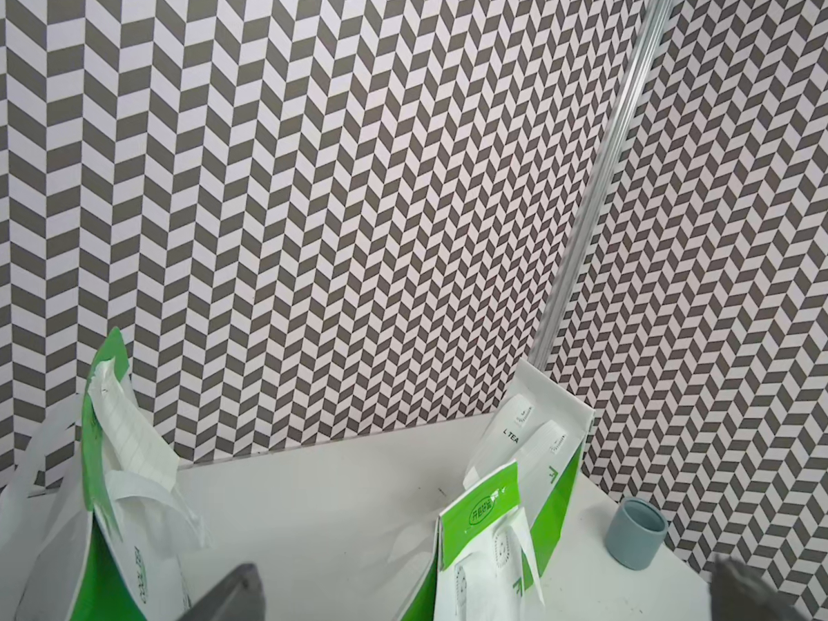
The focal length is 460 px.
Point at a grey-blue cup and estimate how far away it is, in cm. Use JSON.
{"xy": [638, 528], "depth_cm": 67.1}
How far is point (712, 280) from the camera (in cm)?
77.6
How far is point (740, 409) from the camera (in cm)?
74.7
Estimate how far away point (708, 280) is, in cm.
78.1
